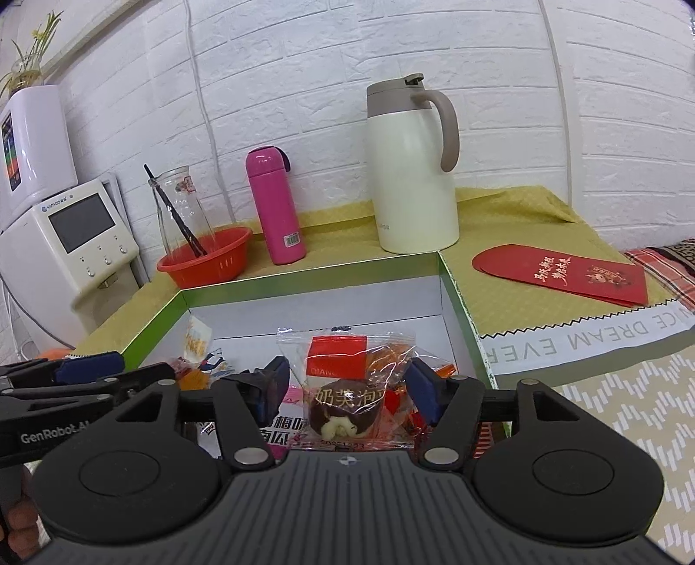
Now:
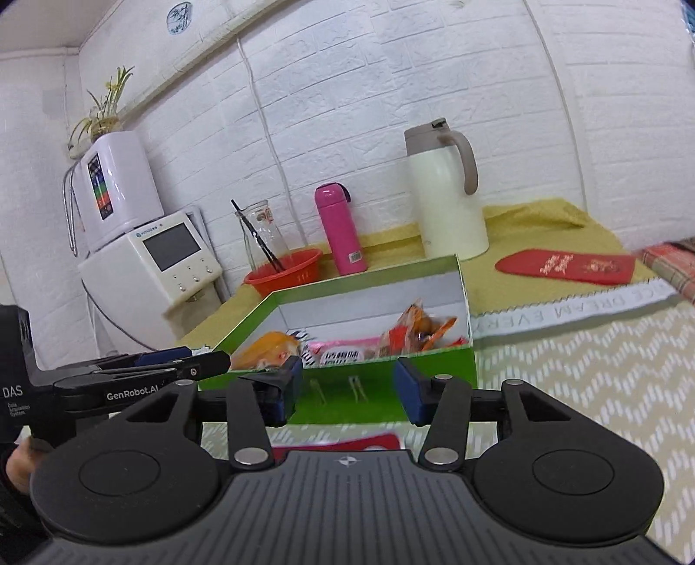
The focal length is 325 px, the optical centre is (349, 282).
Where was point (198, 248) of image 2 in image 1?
[112, 223]
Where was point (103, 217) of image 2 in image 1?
[12, 188]
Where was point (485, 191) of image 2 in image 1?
[459, 169]
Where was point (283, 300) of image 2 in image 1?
[197, 301]
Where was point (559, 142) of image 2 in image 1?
[549, 124]
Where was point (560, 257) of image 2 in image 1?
[555, 259]
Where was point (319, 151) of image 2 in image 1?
[257, 108]
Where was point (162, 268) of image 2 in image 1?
[68, 249]
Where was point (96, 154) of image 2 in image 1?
[9, 114]
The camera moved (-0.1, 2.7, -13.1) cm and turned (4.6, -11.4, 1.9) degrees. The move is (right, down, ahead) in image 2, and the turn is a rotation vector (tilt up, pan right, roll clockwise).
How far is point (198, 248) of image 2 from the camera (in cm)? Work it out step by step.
In image 1: (112, 223)
Lens distortion: too large to triangulate
Depth ≈ 82.5 cm
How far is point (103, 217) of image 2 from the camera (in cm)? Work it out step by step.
In image 1: (12, 188)
Lens distortion: too large to triangulate
Depth ≈ 68.7 cm
